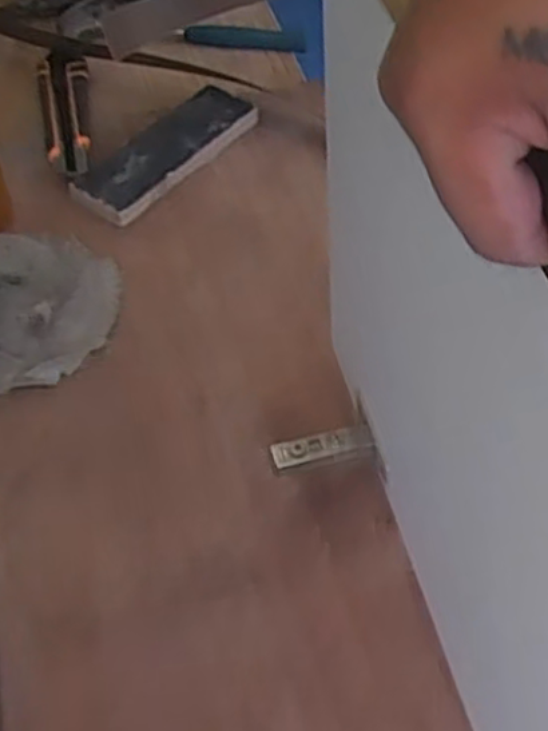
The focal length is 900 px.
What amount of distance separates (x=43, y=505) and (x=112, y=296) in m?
0.165

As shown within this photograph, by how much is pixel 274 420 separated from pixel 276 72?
39.8 centimetres

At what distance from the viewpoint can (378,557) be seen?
574 mm

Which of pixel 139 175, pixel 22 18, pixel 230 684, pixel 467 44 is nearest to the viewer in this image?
pixel 467 44

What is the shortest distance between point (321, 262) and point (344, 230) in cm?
21.1

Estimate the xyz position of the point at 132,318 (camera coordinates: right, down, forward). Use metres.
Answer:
(-0.103, -0.036, 0.685)

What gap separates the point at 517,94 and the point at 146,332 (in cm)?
50.0

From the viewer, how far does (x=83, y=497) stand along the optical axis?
0.615 meters

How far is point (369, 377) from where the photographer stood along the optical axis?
0.559 meters

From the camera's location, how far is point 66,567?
0.586 metres

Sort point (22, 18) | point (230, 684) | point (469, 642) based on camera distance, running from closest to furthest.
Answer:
point (469, 642), point (230, 684), point (22, 18)

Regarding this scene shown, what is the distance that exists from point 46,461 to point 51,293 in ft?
0.429

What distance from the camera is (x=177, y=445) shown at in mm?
634

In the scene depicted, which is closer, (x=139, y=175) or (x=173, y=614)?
(x=173, y=614)

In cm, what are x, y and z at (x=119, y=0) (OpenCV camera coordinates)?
(-16.1, -38.0, 92.4)

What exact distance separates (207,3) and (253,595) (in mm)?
413

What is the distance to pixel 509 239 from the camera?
0.753ft

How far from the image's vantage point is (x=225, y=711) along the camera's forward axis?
0.529 meters

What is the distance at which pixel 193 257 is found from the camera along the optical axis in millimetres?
719

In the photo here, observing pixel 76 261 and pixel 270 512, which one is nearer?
pixel 270 512

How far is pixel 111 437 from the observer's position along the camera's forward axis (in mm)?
640

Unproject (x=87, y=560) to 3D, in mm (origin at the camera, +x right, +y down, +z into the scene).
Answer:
(-113, 118, 589)

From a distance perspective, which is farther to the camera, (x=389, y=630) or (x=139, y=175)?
(x=139, y=175)
